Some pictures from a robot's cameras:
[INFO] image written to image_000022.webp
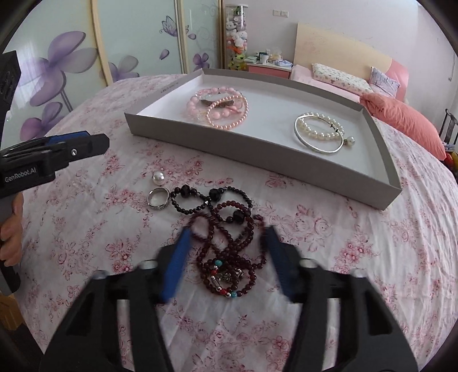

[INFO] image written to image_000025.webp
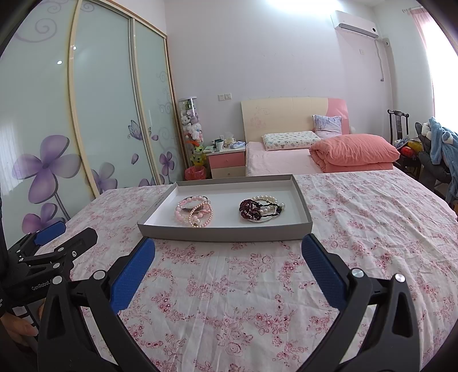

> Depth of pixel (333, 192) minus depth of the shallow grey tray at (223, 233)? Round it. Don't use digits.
four inches
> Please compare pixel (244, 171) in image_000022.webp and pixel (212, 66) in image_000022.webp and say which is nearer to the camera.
pixel (244, 171) in image_000022.webp
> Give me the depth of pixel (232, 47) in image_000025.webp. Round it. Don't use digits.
seventy-one inches
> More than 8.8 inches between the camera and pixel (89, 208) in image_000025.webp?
yes
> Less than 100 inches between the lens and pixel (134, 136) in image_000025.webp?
yes
